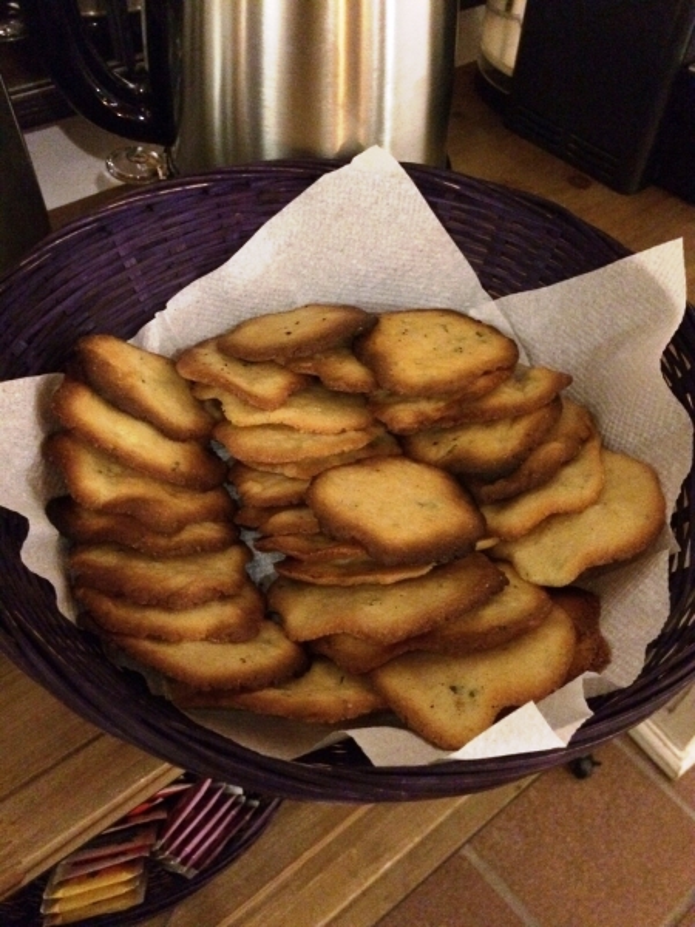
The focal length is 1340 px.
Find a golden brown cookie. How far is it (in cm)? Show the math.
Location: (385, 603)
Endpoints: (280, 615), (505, 581)
Apparent size = sqrt((505 - 280)**2 + (615 - 581)**2) = 228 px
Real size ~ 8.6 cm
Depth = focal length * real size / apparent size = 1340 * 8.6 / 228 = 50.5 cm
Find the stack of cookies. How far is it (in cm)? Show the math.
Location: (394, 522)
Endpoints: (65, 504), (658, 532)
Apparent size = sqrt((658 - 65)**2 + (532 - 504)**2) = 594 px
Real size ~ 23.8 cm
Depth = focal length * real size / apparent size = 1340 * 23.8 / 594 = 53.7 cm
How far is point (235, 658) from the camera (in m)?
0.493
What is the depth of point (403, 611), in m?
0.496
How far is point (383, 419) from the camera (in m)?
0.548
